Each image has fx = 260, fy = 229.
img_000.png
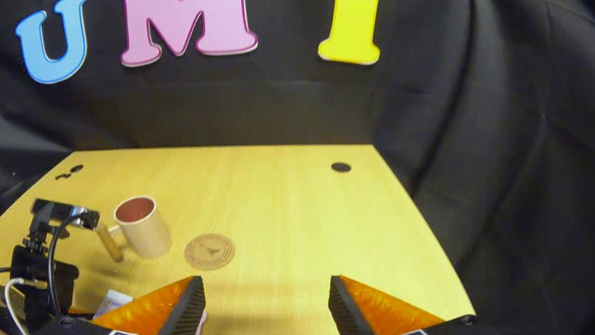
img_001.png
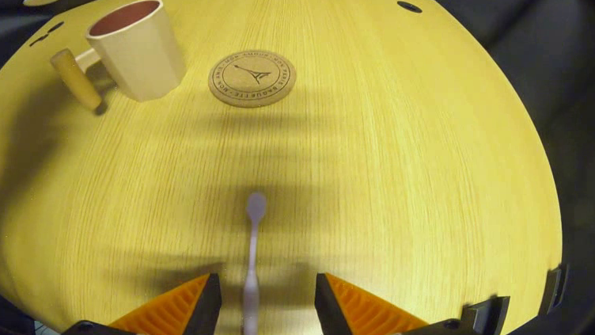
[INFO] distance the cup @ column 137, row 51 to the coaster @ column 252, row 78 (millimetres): 120
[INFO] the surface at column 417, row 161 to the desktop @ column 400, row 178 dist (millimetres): 29
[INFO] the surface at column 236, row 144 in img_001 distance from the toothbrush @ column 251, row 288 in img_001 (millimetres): 130
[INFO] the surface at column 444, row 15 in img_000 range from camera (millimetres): 520
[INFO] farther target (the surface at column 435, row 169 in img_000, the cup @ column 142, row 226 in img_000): surface at column 435, row 169 in img_000
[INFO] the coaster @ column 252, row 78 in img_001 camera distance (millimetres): 246
